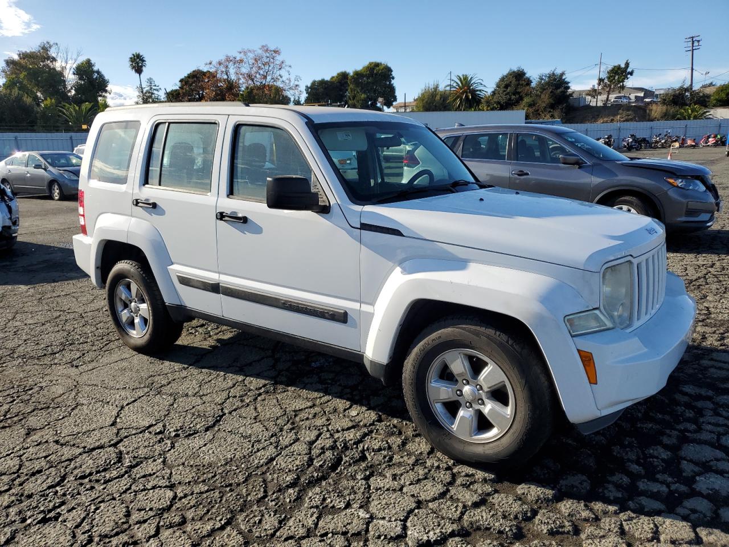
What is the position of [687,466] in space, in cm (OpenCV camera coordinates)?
(177, 106, 304)

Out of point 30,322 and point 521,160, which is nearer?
point 30,322

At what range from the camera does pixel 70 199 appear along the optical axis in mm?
16359

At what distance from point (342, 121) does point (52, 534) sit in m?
2.90

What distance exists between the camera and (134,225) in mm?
4441

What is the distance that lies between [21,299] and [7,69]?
8108 cm

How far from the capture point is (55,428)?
359cm

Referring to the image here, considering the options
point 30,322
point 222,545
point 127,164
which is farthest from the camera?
point 30,322

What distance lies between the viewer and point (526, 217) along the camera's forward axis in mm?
3150

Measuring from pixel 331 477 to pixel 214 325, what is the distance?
2866 millimetres

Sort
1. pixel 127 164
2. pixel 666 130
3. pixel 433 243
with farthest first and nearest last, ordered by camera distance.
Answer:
pixel 666 130
pixel 127 164
pixel 433 243

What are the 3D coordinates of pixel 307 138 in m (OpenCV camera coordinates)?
(-0.37, -0.86, 3.55)

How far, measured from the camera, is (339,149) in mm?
3641

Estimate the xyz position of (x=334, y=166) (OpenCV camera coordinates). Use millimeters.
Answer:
(-192, -677, 3500)

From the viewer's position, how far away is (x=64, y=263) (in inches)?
326

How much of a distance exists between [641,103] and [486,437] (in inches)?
3503

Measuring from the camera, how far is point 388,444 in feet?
10.9

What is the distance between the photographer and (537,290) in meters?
2.66

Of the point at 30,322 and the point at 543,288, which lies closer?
the point at 543,288

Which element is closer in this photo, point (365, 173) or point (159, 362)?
point (365, 173)

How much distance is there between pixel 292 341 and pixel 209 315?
2.73 feet

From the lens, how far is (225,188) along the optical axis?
391cm

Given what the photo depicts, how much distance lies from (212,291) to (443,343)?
1.91 meters
